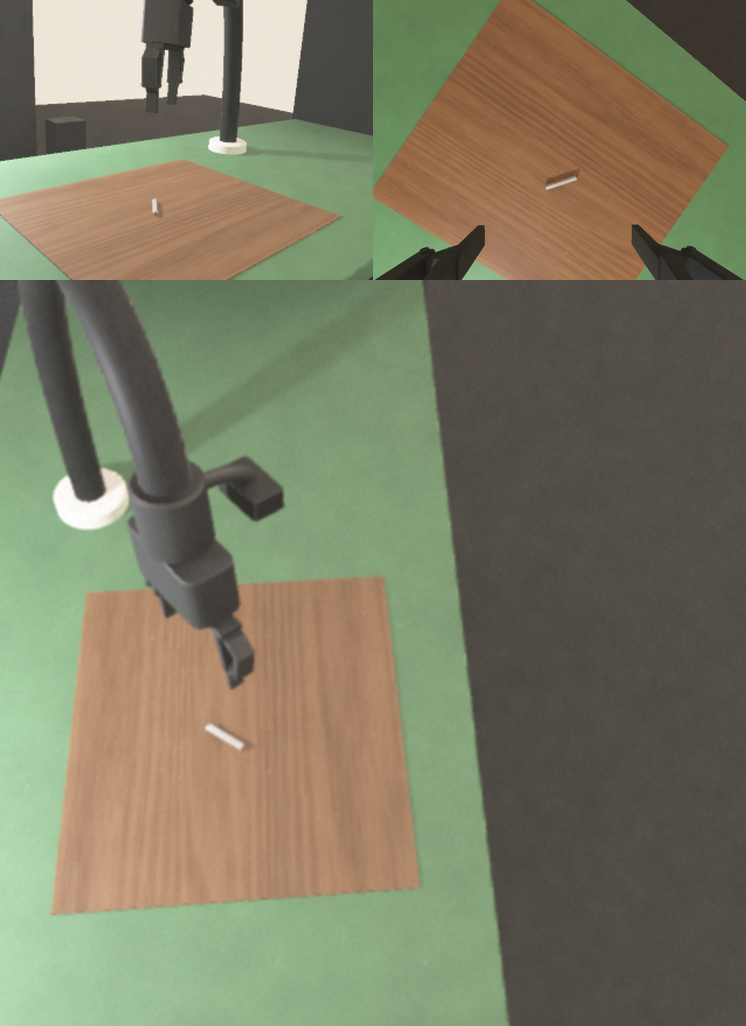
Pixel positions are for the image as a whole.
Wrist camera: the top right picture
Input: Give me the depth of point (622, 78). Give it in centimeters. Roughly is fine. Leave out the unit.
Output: 30
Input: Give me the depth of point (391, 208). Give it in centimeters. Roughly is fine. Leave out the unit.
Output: 29
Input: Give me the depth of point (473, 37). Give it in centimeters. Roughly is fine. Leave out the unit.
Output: 29
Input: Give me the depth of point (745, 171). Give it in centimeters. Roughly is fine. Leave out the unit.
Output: 32
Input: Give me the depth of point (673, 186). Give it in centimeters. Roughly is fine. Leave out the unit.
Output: 31
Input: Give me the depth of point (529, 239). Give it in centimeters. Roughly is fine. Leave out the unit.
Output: 31
